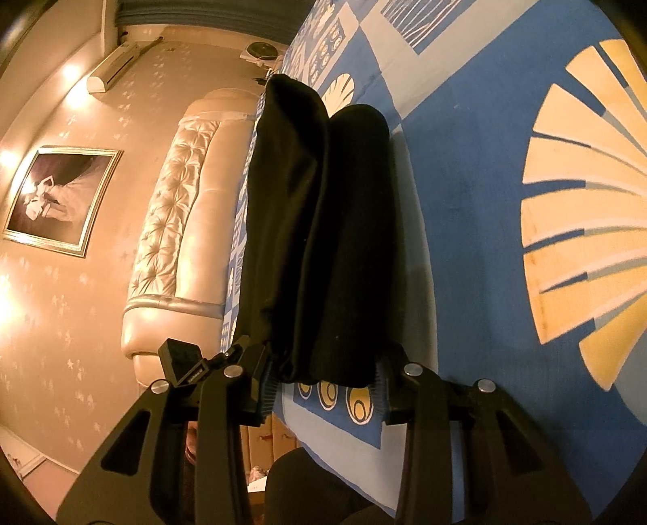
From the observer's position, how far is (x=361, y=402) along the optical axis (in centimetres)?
14.1

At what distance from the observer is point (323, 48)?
0.359 meters

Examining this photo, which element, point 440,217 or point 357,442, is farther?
point 357,442

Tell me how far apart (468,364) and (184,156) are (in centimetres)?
167.3

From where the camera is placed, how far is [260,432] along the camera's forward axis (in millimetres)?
970

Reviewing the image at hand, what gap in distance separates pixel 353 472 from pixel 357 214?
6.68 inches

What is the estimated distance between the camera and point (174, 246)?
110.7 centimetres

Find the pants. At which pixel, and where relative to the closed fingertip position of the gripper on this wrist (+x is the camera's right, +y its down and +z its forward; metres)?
[324, 222], offset (-0.001, -0.052, -0.025)

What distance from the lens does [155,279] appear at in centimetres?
102.9

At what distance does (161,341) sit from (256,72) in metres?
2.431

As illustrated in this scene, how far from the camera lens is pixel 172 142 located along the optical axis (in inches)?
52.65

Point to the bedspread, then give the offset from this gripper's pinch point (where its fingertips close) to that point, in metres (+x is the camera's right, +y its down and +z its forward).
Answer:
[485, 162], offset (0.069, -0.079, -0.044)

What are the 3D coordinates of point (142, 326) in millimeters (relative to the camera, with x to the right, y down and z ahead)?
(-872, 321, 933)

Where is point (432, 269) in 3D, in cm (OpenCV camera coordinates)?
(5.1, 0.4, 11.0)

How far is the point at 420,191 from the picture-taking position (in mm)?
122

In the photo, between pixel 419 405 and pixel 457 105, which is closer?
pixel 419 405

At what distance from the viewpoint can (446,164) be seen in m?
0.106

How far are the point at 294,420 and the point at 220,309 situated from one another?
0.949 metres

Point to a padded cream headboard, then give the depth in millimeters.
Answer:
[174,226], 1142 millimeters

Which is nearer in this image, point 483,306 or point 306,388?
point 483,306
